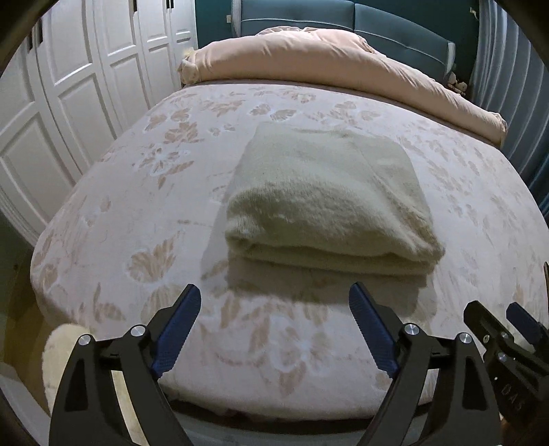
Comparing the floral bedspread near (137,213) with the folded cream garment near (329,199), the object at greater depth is the floral bedspread.
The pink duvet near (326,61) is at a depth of 59.5 centimetres.
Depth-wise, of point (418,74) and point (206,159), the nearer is point (206,159).
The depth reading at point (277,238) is 20.0 centimetres.
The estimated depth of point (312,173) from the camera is 21.3 centimetres.
